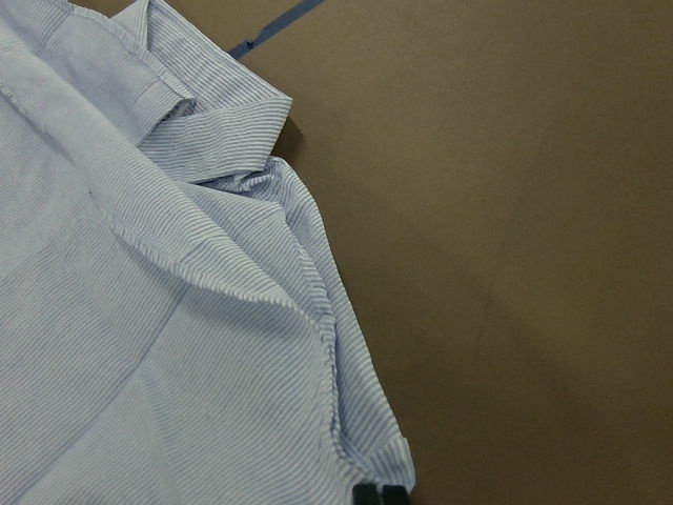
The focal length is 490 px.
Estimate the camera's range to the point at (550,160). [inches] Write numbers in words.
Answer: Ten inches
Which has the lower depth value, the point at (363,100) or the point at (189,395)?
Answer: The point at (189,395)
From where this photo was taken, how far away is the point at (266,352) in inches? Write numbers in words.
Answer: Nine inches
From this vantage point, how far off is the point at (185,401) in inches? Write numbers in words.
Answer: Ten inches
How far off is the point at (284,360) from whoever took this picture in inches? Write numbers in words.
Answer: Nine inches
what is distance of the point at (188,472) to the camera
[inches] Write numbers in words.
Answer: Nine inches
